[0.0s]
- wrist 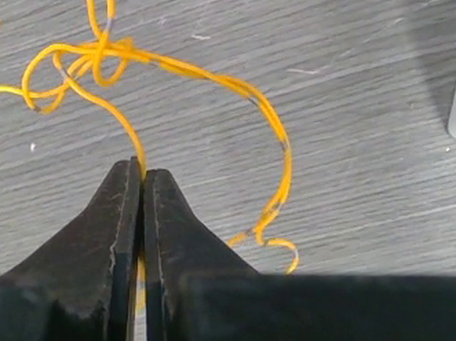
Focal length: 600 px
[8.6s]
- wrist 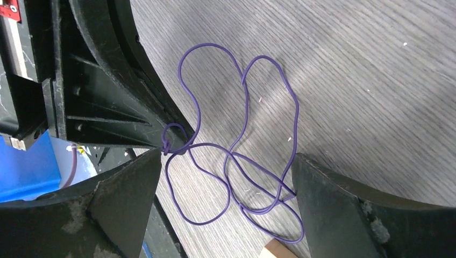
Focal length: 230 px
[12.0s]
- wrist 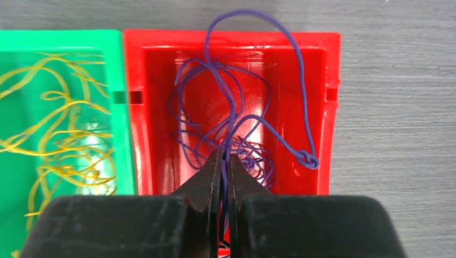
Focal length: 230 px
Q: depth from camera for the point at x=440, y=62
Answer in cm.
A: roughly 22.5 centimeters
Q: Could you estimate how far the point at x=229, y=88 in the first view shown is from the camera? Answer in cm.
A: roughly 26.5 centimeters
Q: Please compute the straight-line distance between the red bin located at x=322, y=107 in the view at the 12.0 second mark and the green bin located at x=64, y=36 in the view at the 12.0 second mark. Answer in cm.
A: roughly 14.7 centimeters
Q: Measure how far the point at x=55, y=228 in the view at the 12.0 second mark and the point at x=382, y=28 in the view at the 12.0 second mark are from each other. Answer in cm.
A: roughly 26.9 centimeters
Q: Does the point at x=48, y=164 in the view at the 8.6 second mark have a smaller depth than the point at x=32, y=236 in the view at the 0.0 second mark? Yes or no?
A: no
